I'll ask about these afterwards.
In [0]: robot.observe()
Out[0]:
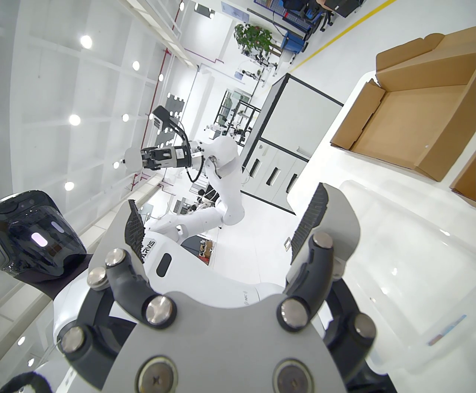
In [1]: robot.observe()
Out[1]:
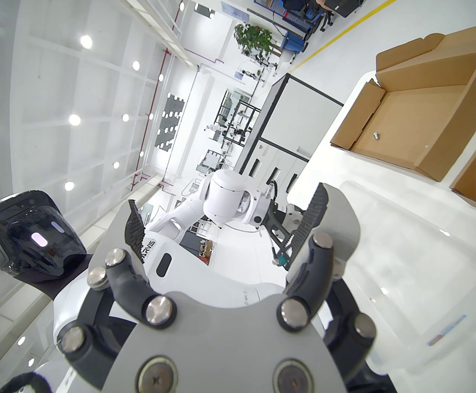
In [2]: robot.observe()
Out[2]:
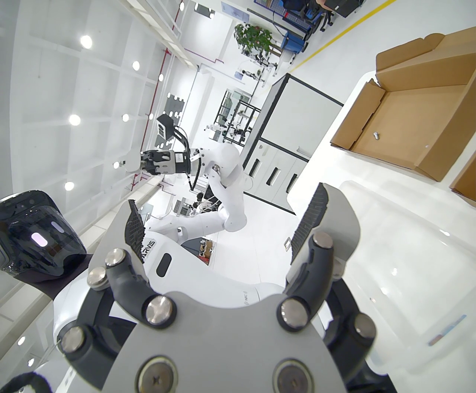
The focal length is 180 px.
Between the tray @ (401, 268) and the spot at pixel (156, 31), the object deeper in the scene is the spot at pixel (156, 31).
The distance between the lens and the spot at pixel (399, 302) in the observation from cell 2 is 289 millimeters.
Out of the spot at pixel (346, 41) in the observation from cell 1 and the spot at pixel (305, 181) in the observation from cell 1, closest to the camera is the spot at pixel (305, 181) in the observation from cell 1.
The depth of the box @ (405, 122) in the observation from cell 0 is 407 millimeters.
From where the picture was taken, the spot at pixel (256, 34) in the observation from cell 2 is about 4516 millimeters away.
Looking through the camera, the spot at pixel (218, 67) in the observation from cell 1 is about 5241 millimeters away.
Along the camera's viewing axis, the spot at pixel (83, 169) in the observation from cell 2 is 3811 millimeters out.
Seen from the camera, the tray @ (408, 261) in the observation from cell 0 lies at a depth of 303 millimeters.
